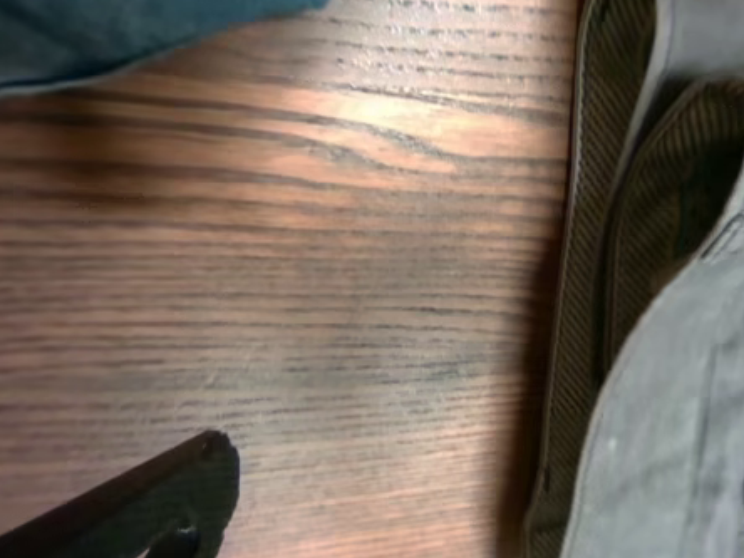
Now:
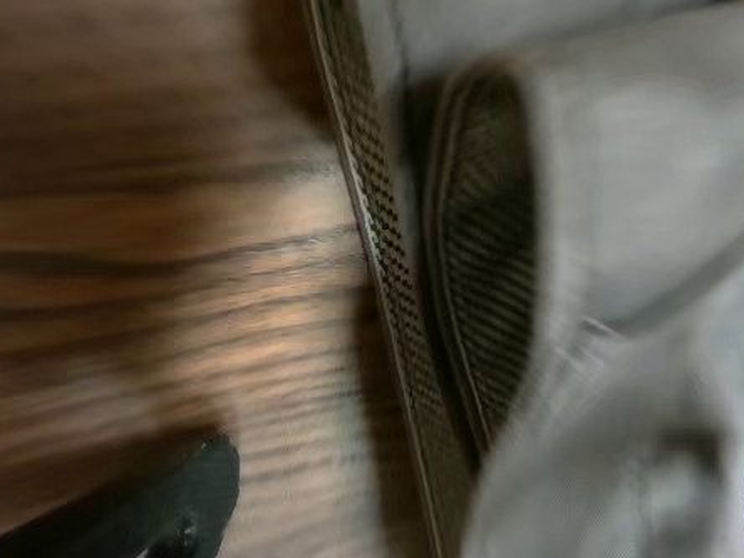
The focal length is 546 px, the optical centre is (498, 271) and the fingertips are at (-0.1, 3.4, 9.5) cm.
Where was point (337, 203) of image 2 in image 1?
[558, 144]
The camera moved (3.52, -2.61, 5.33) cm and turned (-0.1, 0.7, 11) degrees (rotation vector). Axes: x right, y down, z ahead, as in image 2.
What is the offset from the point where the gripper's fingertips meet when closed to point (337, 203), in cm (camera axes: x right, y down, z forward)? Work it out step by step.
Same point in image 1: (558, 144)
Lens distortion: small
Corrected for the turn = (558, 144) rotated by (0.1, -0.7, -11) degrees = (526, 135)
Shift in x = 526 - 337 = 189 px
Pixels from centre = 526 - 498 = 28 px
Depth = (focal length * move right - pixels from centre * move ahead) / shift = (546 * 3.52 - 28 * 5.33) / 189 = (1921.92 - 149.24) / 189 = 1772.68 / 189 = 9.4 cm
Right of the camera = (x - centre x) * depth / focal length = (337 - 498) * 9.4 / 546 = -2.8 cm
Down from the camera = (y - centre y) * depth / focal length = (203 - 271) * 9.4 / 546 = -1.2 cm
Offset = (right, down, depth) - fingertips = (-2.8, -1.2, 9.4) - (-0.1, 3.4, 9.5) = (-2.7, -4.6, -0.1) cm
Between the fingers? no
